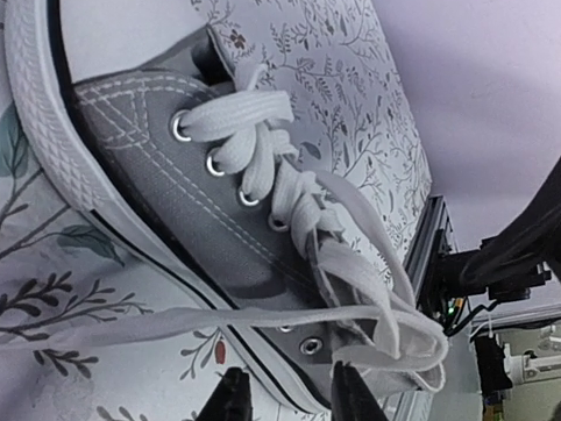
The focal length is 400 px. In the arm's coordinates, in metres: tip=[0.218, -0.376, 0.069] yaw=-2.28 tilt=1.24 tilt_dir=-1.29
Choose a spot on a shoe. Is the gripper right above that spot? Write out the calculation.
Shoe: at (156, 137)
Going straight down, the gripper lands at: (140, 369)
Gap right in the image ≈ -0.036 m, ignoring height (the point only appears right of the landing spot because of the viewpoint)
Gap up in the image ≈ 0.062 m
Image right, in the arm's axes = (cos(yaw), sin(yaw)) = (cos(-2.28), sin(-2.28)) = (-0.651, -0.759)
Image up, in the arm's axes = (-sin(yaw), cos(yaw)) = (0.759, -0.651)
Move = gap right × image right + gap up × image up = -0.036 × (-0.651, -0.759) + 0.062 × (0.759, -0.651) = (0.070, -0.013) m
Goal = tip + move = (0.218, -0.376) + (0.070, -0.013) = (0.288, -0.389) m
Distance to move = √(0.070² + (-0.013)²) = 0.071 m
Lined up (within 0.02 m)? 0.071 ≥ 0.02, so no
